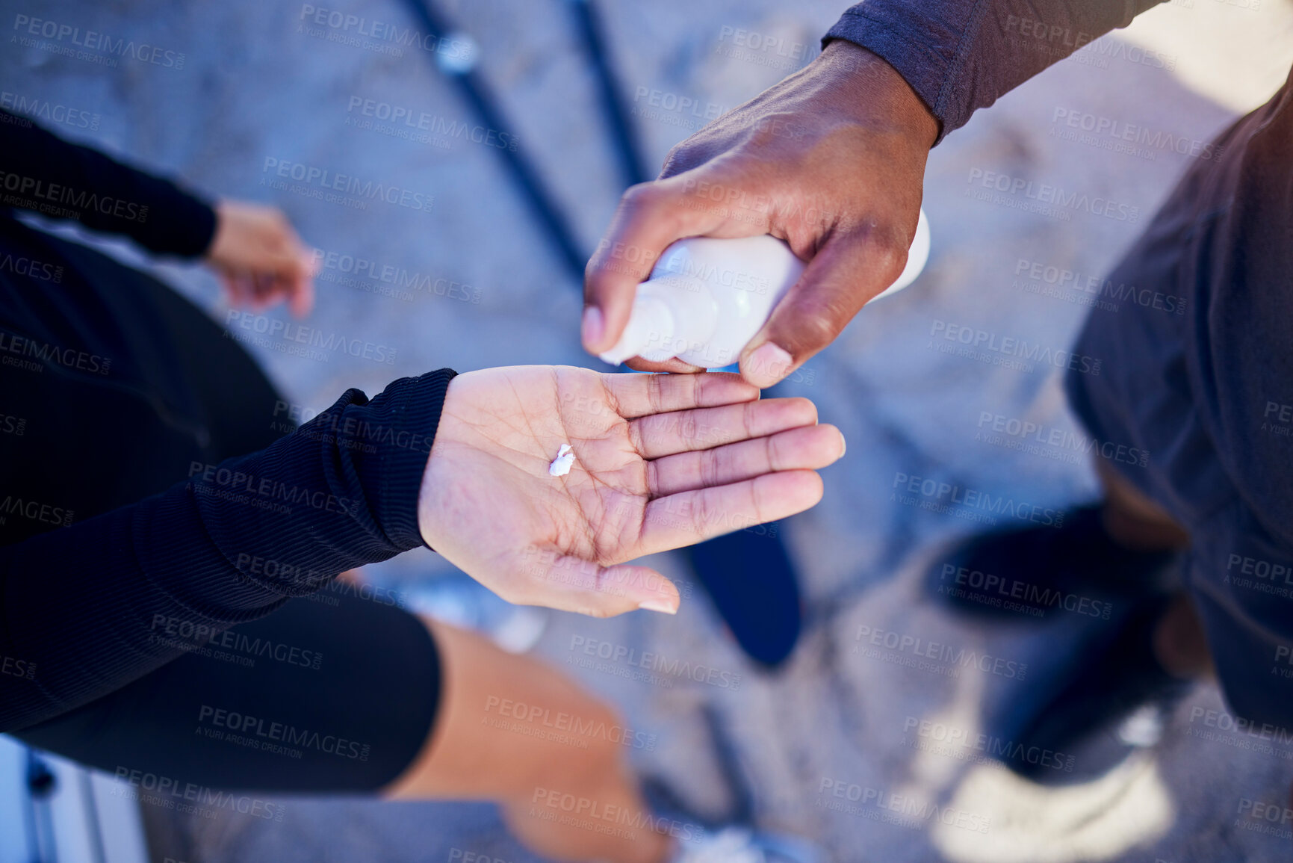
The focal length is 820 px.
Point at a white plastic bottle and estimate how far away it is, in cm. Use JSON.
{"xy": [721, 298], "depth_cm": 32.8}
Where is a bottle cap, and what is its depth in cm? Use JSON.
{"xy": [666, 320], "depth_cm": 31.4}
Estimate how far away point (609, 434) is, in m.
0.36
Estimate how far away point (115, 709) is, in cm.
35.1
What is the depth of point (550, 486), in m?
0.35
